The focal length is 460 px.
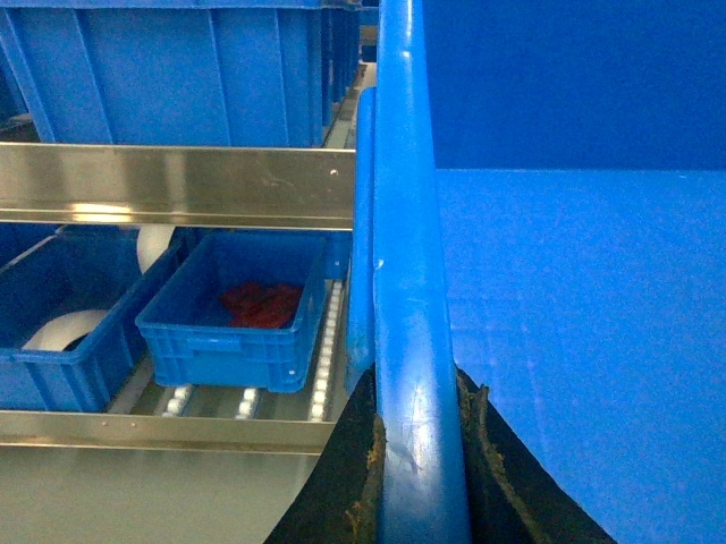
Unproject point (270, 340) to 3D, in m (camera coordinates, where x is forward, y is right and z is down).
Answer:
(0.874, -0.197, 0.111)

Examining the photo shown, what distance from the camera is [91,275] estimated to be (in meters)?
1.155

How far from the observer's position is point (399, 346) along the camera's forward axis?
8.7cm

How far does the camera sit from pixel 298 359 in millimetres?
927

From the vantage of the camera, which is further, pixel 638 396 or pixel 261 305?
pixel 261 305

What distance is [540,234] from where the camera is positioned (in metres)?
0.294

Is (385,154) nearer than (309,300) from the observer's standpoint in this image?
Yes

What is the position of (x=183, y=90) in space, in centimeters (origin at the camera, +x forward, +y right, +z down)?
(48.7, -20.4, -20.7)

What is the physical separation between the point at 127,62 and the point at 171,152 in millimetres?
96

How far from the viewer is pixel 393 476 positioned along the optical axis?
74mm

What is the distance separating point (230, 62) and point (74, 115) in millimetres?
194

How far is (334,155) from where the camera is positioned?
1.768ft

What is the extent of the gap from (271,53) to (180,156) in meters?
0.152

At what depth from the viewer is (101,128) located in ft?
1.711

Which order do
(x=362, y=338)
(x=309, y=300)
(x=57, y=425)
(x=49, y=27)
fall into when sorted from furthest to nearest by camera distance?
(x=309, y=300), (x=57, y=425), (x=49, y=27), (x=362, y=338)

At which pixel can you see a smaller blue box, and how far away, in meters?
[233, 313], 1.145 meters

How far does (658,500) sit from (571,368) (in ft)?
0.233

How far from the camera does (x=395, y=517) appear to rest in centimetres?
7.0

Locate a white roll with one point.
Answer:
(57,329)
